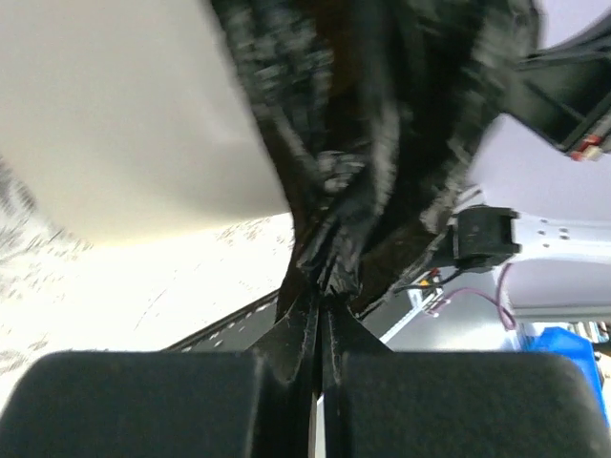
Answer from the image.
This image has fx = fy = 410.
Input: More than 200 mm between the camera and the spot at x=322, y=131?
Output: No
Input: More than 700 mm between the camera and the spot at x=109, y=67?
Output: No
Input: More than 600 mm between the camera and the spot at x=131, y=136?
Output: No
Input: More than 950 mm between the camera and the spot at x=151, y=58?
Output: No
